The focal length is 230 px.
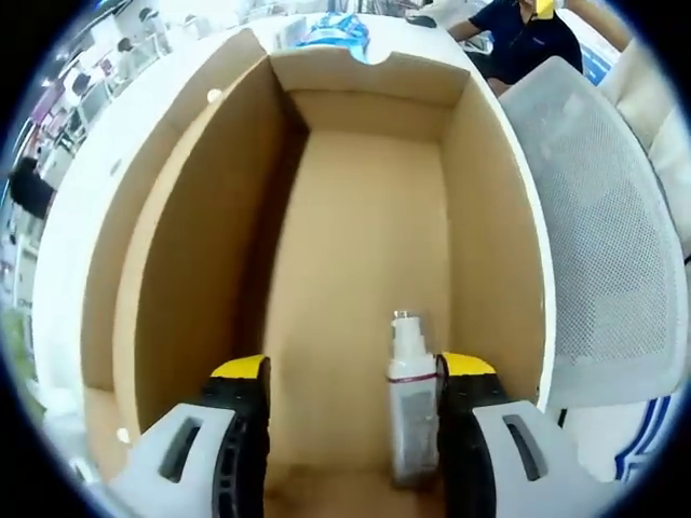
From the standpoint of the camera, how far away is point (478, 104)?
0.109 meters

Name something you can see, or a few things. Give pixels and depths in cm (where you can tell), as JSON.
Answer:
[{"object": "small white spray bottle", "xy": [411, 399], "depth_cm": 10.2}, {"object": "box", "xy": [367, 216], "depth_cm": 16.6}, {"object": "grey mesh chair", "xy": [605, 248]}]

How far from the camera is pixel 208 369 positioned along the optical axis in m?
0.101

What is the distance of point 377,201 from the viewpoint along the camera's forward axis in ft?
0.560

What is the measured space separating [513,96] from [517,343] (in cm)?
37.6

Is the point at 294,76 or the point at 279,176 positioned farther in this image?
the point at 279,176

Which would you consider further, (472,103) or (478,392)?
(472,103)

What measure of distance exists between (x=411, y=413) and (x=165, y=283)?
13.5cm

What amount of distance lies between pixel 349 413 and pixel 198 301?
0.114 metres

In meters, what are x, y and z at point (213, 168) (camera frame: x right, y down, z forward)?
(-0.075, -0.047, 0.098)

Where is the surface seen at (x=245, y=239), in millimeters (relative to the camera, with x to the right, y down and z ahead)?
(-74, -12, 143)

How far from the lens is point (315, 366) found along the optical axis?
0.132 metres

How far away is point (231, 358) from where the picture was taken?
0.127 m

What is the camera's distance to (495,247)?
0.101 metres

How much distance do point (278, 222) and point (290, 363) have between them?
0.327ft

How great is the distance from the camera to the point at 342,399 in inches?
4.95

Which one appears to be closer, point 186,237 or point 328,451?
point 186,237

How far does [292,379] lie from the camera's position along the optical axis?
129 mm
